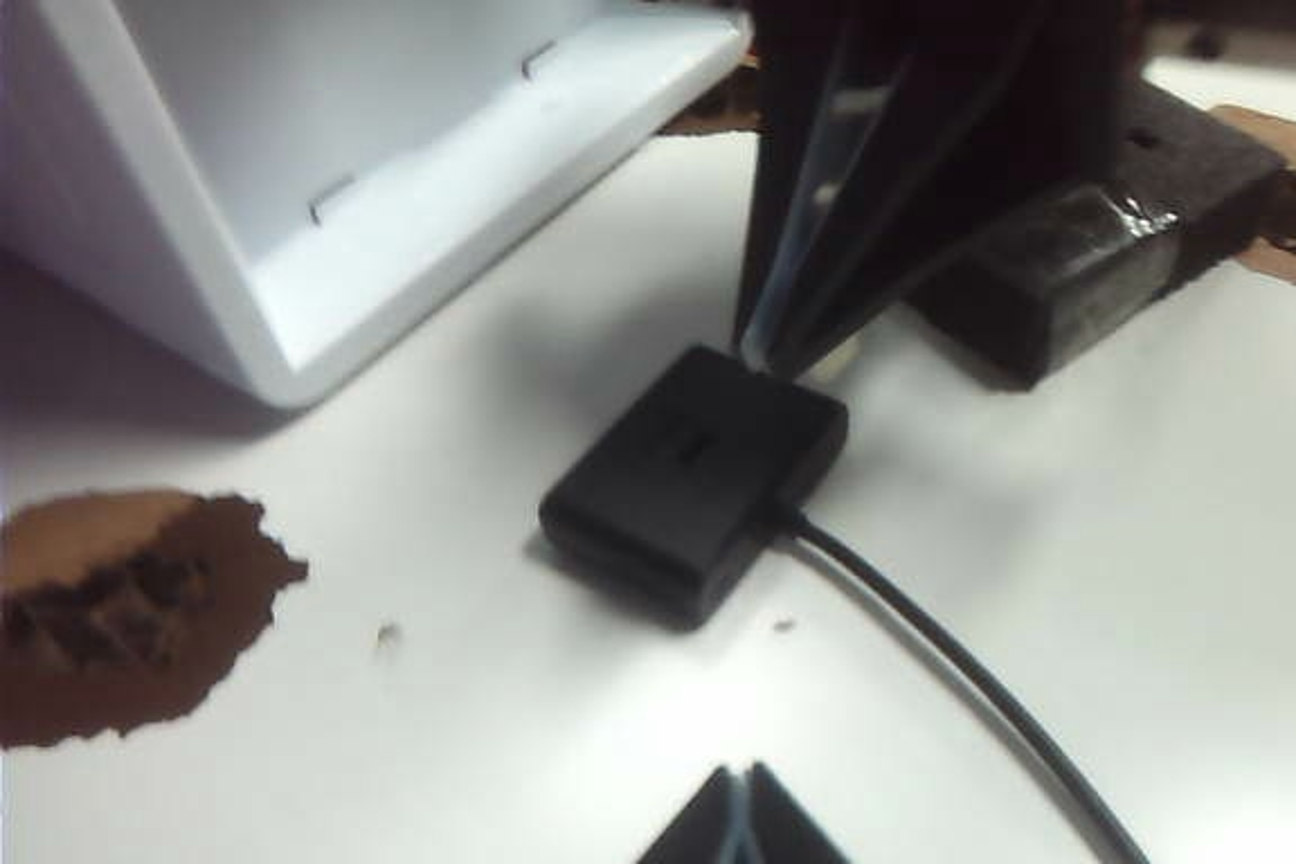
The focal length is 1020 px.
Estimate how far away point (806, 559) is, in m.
0.26
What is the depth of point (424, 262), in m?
0.33
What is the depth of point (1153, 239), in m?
0.28
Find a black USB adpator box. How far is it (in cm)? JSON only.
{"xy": [662, 511], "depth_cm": 25.0}
